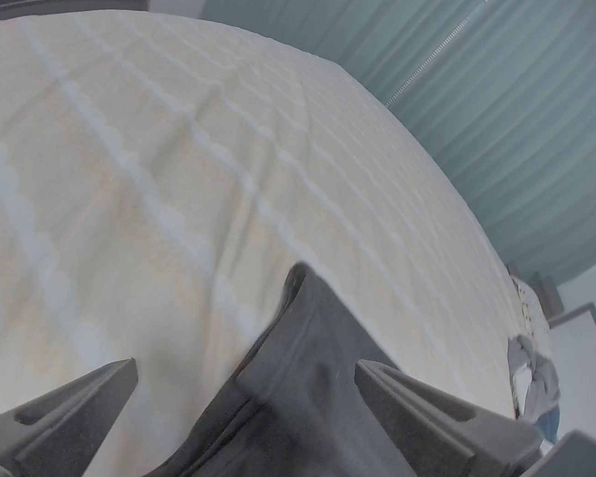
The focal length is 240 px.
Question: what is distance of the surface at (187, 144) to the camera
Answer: 17.1 cm.

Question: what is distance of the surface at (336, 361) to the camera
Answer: 14.6 cm.

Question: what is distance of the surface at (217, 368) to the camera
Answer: 10.4 cm.

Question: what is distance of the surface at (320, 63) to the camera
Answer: 81.2 cm.

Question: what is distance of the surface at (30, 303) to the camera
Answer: 6.0 cm.

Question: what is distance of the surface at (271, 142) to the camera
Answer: 24.5 cm.

